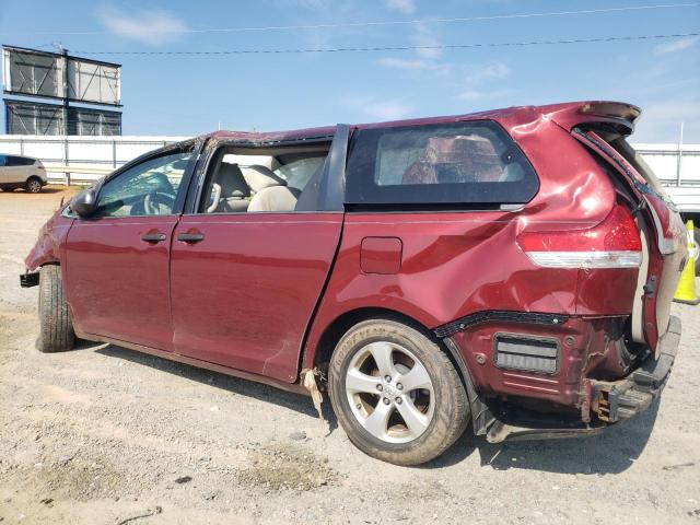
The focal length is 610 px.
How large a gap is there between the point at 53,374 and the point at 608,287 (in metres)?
3.92

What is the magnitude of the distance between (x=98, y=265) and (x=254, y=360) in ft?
5.19

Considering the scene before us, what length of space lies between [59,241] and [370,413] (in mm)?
2979

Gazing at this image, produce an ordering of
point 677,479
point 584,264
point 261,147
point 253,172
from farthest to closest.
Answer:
point 253,172 → point 261,147 → point 677,479 → point 584,264

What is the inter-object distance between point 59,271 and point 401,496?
11.4 ft

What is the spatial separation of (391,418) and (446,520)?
68 centimetres

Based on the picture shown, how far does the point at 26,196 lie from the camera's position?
24.3 metres

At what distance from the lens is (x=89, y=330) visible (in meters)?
4.68

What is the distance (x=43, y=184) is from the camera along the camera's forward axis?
25.9m

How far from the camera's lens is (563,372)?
2.62 meters

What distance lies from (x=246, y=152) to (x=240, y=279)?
1.10m

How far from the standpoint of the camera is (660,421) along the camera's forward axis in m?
3.80

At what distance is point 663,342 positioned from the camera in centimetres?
337

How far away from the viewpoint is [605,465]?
322cm

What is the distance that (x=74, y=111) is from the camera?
37.6 metres

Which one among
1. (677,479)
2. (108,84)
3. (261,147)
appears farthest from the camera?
(108,84)

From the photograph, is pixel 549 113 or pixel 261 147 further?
pixel 261 147

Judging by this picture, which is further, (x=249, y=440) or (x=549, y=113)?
(x=249, y=440)

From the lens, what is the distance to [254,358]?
362cm

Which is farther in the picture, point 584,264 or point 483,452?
point 483,452

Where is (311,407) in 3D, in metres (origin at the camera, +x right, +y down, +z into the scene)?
(-0.26, 0.95, 3.99)

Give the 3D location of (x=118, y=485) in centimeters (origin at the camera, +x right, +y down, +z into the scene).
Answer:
(-113, 109, 297)

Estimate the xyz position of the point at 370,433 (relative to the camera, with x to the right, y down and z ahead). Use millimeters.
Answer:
(107, 908, 3217)
